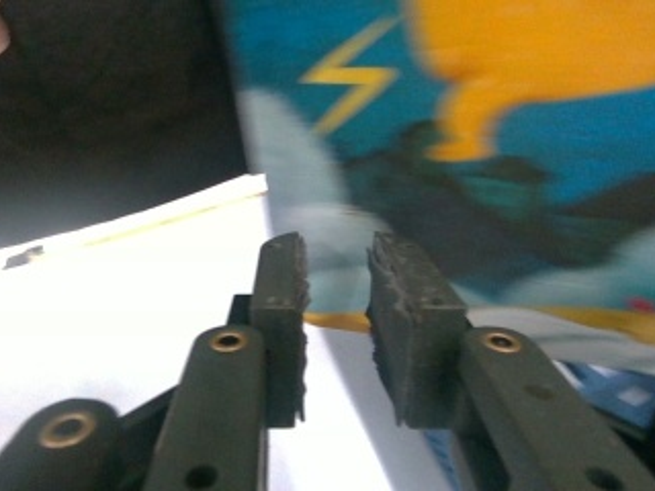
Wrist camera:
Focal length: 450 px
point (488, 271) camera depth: 11.6 centimetres.
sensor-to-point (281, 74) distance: 9.5 centimetres.
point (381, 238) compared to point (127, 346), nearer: Point (381, 238).
